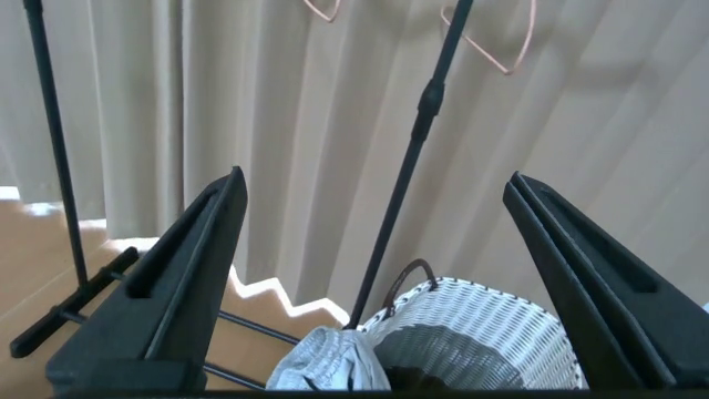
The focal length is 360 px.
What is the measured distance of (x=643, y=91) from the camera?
0.72m

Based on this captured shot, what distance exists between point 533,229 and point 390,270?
35.44 inches

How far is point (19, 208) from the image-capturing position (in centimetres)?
110.6

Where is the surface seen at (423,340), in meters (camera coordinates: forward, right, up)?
(0.843, 0.168, -0.327)

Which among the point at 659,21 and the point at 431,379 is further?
the point at 431,379

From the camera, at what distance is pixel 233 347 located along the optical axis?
0.93 meters

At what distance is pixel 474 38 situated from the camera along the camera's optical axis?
696 mm

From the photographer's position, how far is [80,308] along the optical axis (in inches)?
36.86

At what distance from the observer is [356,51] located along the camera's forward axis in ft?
2.40

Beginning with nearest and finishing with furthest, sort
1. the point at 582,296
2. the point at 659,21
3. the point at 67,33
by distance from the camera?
1. the point at 582,296
2. the point at 659,21
3. the point at 67,33

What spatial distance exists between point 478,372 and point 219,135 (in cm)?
82.6

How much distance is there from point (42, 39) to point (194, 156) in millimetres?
360

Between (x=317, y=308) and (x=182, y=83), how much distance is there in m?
0.71

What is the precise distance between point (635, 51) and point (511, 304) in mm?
548

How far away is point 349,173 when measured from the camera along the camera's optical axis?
34.82 inches

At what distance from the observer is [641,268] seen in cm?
11.9

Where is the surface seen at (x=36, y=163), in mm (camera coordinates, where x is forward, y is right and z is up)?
(1022, -906, 109)

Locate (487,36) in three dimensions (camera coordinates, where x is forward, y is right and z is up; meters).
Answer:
(0.692, 0.262, 0.320)

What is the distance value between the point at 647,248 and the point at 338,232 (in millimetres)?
757

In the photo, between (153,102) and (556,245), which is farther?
(153,102)

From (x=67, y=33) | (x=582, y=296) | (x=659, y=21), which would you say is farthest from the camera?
(x=67, y=33)

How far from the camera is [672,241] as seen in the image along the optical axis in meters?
0.80

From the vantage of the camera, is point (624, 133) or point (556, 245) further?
point (624, 133)
